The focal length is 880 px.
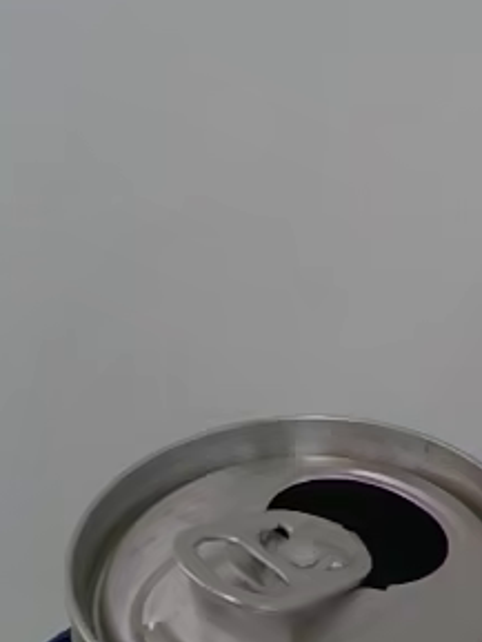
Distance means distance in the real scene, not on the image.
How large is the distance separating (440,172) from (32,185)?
4.42 inches

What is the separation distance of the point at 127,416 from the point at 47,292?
4.2 centimetres

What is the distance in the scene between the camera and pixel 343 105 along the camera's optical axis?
0.215 meters

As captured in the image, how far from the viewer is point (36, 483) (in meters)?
0.269

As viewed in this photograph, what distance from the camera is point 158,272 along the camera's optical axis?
0.789 feet

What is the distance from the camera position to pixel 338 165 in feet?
0.717

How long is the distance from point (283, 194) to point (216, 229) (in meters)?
0.021

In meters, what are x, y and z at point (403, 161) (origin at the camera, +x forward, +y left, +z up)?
(0.213, -0.040, 0.039)

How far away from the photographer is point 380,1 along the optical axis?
0.208 meters

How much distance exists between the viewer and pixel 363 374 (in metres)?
0.227

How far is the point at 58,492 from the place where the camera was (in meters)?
0.267

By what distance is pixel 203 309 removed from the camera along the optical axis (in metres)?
0.239

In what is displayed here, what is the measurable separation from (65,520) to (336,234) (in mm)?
123

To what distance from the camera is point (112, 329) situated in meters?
0.249

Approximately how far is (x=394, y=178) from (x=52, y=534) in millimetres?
150

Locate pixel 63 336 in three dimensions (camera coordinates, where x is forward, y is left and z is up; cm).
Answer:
(25.5, 5.0, -0.5)

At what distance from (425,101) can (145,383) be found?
0.108 meters

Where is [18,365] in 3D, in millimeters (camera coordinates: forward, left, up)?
(261, 65, -13)
